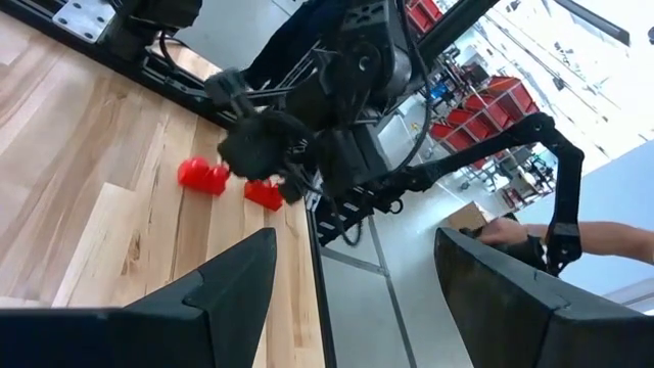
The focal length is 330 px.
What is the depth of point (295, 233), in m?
0.56
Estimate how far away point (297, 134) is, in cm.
34.7
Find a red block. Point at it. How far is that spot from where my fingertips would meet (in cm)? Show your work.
Where the fingertips would meet: pixel (359, 244), depth ≈ 11.0 cm
Red block: pixel (200, 178), depth ≈ 46.0 cm
Forward = object depth - fingertip depth = 46.0 - 11.0 = 35.0 cm
Right of the fingertips ≈ -18.9 cm
Down from the fingertips ≈ -3.1 cm
Straight-line distance = sqrt(forward^2 + right^2 + down^2) = sqrt(35.0^2 + (-18.9)^2 + (-3.1)^2) = 39.9 cm
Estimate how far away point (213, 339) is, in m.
0.06
